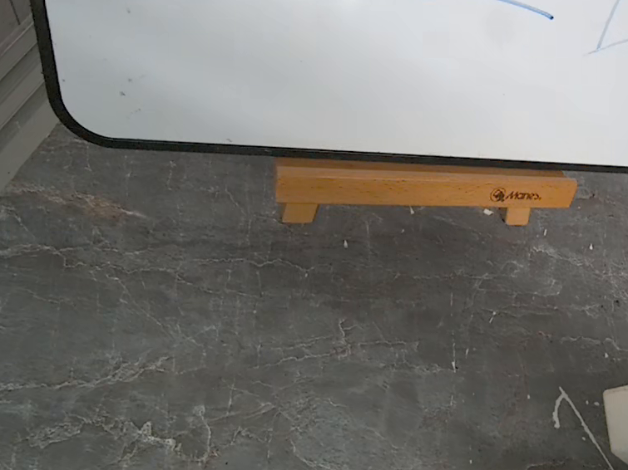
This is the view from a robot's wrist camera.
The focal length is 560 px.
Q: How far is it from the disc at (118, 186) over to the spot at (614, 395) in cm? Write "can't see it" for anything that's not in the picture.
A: can't see it
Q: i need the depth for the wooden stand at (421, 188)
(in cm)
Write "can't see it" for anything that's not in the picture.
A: 32.3 centimetres
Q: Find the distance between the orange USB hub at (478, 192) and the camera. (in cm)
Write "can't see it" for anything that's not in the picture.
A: can't see it
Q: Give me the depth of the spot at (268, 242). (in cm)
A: 35.9 centimetres
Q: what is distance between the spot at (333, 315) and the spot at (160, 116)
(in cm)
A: 13.8 centimetres
